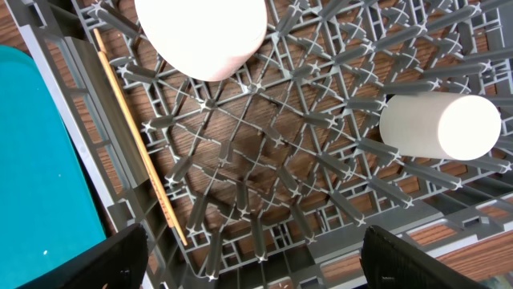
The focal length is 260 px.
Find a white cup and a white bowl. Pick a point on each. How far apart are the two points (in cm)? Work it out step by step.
White cup: pixel (440, 126), depth ~ 22.3 cm
White bowl: pixel (201, 33), depth ~ 20.0 cm
Difference in the image plane ~ 21.4 cm
Depth difference = 22.3 - 20.0 = 2.3 cm
Total distance = sqrt(difference in the image plane**2 + depth difference**2) = sqrt(21.4**2 + 2.3**2) = 21.5 cm
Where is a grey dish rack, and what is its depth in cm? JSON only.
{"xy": [264, 161], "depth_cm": 33.2}
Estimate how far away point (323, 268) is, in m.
0.292
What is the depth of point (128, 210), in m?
0.254
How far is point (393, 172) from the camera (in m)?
0.348
